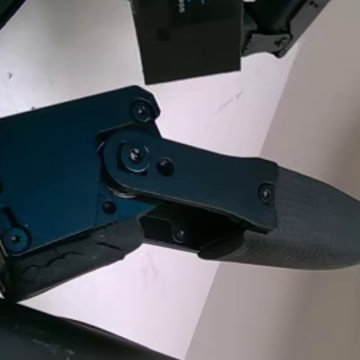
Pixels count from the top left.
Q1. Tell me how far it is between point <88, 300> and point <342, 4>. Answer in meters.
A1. The distance from point <88, 300> to point <342, 4> is 0.979 m.

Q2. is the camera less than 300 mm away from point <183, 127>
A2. no

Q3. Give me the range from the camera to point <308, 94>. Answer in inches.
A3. The distance from the camera to point <308, 94> is 39.8 in.

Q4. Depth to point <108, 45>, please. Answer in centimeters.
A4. Along the camera's viewing axis, point <108, 45> is 37.6 cm out.

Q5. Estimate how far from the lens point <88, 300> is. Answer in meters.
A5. Along the camera's viewing axis, point <88, 300> is 0.400 m out.

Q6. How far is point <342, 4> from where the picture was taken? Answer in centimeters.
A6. The depth of point <342, 4> is 115.7 cm.

